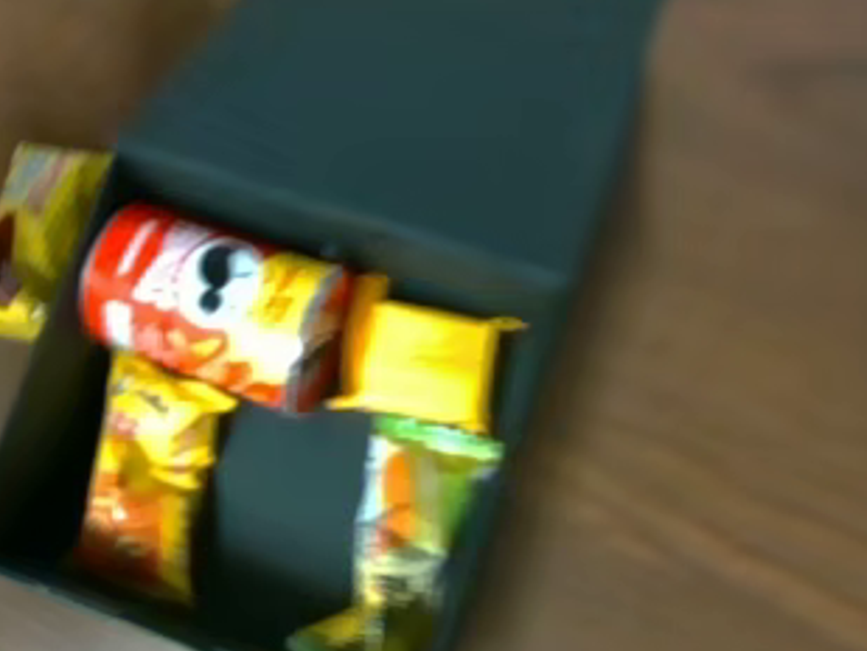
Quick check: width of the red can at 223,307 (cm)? 6.1 centimeters
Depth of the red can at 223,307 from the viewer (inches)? 14.8 inches
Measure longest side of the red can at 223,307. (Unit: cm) 11.0 centimeters
